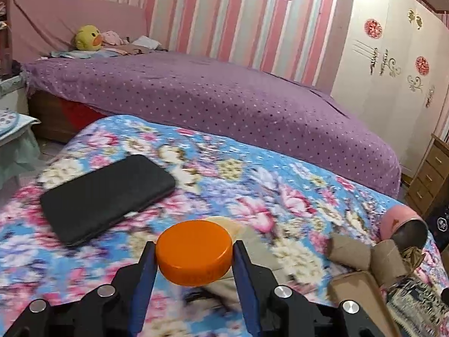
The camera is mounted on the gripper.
From where the picture was taken, the orange lid is about 11.0 cm away.
The breadth of the orange lid is about 3.7 cm.
